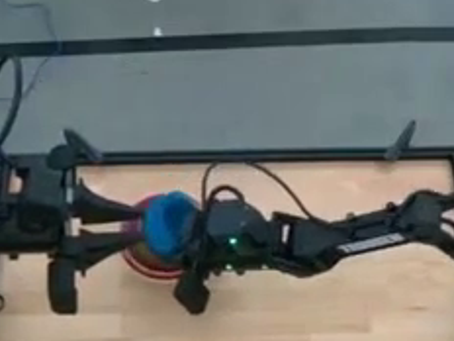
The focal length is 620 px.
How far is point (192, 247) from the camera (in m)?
0.88
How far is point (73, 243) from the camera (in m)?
0.64
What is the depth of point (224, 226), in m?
0.84
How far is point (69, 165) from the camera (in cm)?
68.1
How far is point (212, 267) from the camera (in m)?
0.94
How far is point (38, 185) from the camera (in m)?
0.60
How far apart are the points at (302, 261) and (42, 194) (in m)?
0.39
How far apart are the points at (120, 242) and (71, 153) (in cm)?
11.5
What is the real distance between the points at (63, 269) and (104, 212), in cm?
10.3
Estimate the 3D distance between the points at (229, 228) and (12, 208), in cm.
29.5
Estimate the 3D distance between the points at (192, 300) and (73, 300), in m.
0.31
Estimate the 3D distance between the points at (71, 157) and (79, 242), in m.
0.11
